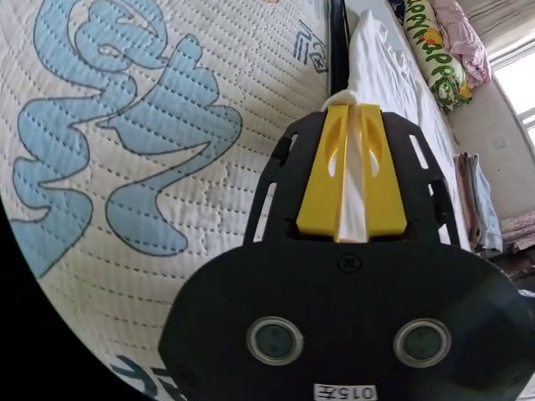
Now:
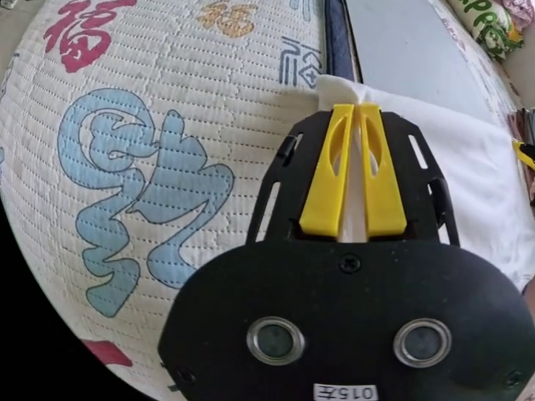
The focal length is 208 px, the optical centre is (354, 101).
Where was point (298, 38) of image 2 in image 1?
[311, 27]
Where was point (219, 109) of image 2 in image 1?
[239, 55]
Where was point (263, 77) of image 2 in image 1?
[281, 46]
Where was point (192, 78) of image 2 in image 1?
[218, 16]
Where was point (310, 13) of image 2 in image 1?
[320, 12]
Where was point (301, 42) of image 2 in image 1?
[313, 32]
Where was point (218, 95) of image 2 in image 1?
[240, 42]
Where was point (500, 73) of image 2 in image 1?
[446, 122]
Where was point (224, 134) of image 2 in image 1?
[240, 79]
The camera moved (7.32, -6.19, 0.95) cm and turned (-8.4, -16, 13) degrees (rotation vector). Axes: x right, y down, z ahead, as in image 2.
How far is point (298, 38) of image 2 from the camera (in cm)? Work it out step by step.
Same point in image 1: (311, 27)
Lens distortion: small
With the camera's turn undone = (311, 27) rotated by (8.4, 16, -13) degrees = (349, -1)
Shift in x = 349 - 298 = 51 px
Pixels from centre = 349 - 354 = -5 px
Depth = (focal length * move right - pixels from centre * move ahead) / shift = (208 * 7.32 - (-5) * 0.95) / 51 = (1522.56 - (-4.75)) / 51 = 1527.31 / 51 = 29.9 cm
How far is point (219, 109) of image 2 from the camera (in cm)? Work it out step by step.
Same point in image 1: (239, 55)
Lens distortion: too large to triangulate
Depth ≈ 19.3 cm
